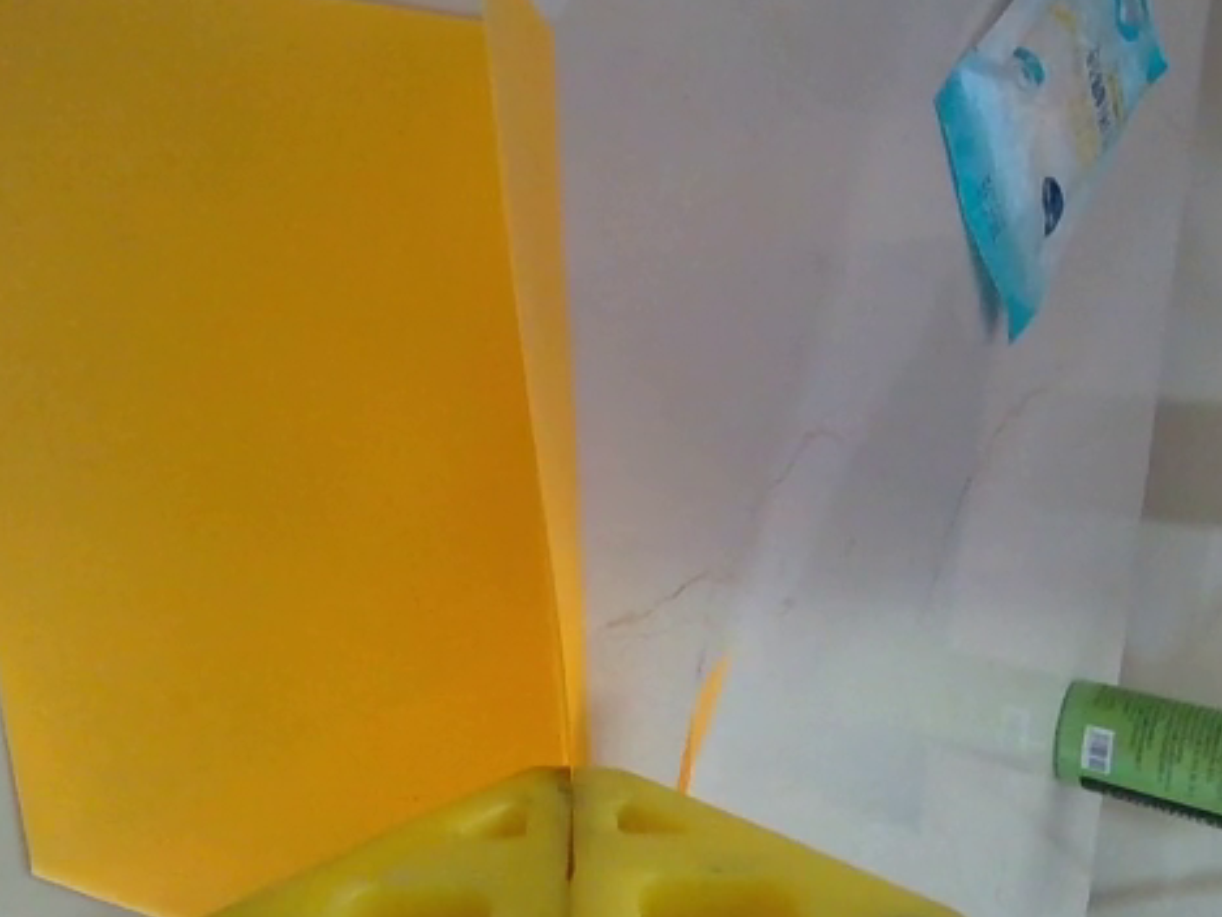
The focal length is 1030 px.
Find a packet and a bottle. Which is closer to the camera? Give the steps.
Packet: pixel (1059, 76), depth ≈ 33.6 cm
Bottle: pixel (1207, 761), depth ≈ 42.7 cm
Compare the depths: 33.6 < 42.7
Answer: packet
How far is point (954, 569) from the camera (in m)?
0.34
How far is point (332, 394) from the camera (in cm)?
14.1
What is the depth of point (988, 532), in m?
0.37
